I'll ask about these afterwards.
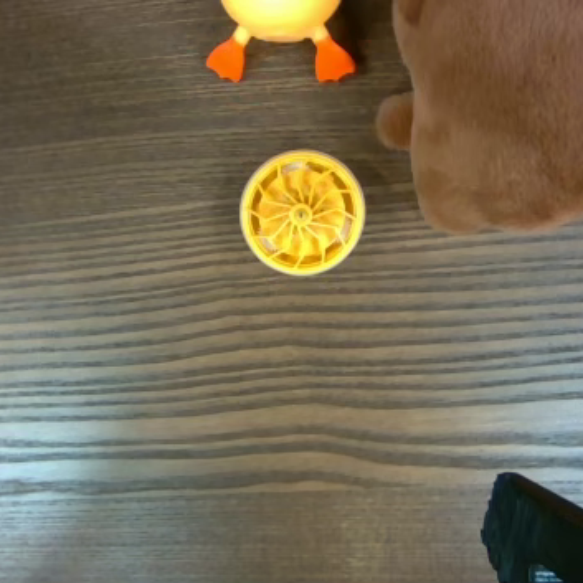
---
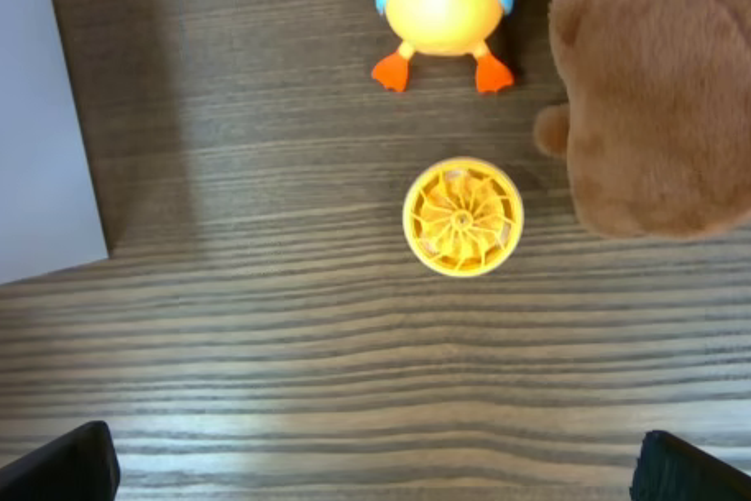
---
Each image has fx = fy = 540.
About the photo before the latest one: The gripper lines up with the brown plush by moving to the right.
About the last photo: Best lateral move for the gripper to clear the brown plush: left.
